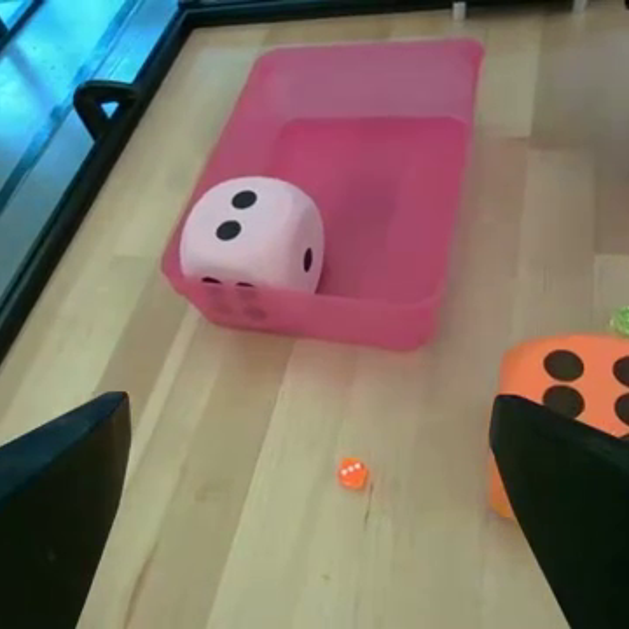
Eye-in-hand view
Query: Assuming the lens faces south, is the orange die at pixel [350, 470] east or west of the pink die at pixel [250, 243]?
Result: West
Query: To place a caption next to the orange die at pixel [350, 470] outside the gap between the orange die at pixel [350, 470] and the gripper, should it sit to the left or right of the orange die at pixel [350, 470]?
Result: Right
